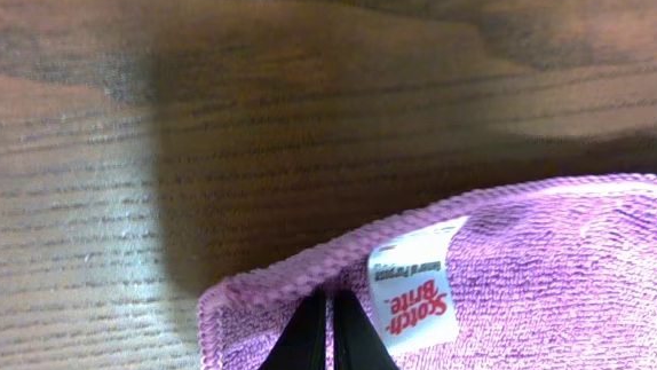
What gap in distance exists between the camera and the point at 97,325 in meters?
0.091

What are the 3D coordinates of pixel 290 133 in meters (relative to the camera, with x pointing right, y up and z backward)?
(-0.008, 0.011, -0.082)

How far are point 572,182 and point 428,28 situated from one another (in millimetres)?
52

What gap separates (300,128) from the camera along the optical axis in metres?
0.082

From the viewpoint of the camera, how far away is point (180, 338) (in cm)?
9.5

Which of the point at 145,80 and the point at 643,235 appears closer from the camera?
the point at 145,80

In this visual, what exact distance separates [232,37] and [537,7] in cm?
6.6

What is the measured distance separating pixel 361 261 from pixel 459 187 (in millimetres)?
30

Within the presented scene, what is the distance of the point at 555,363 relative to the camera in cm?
11.0

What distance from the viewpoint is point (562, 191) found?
0.090 metres

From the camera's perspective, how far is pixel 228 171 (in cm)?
8.3

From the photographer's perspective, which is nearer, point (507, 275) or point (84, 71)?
point (84, 71)

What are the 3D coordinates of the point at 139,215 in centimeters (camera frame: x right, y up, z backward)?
(-4.3, -0.7, -8.4)

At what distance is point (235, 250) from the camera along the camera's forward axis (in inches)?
3.51

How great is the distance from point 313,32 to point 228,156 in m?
0.032

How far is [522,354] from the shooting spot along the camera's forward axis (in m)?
0.106

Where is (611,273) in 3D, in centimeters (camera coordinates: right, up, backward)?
(7.8, -2.4, -10.3)

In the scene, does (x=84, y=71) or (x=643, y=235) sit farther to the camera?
(x=643, y=235)

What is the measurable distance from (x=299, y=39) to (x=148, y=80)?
0.105 feet

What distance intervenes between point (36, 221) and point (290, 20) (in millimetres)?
71

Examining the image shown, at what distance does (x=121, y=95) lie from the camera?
75 millimetres
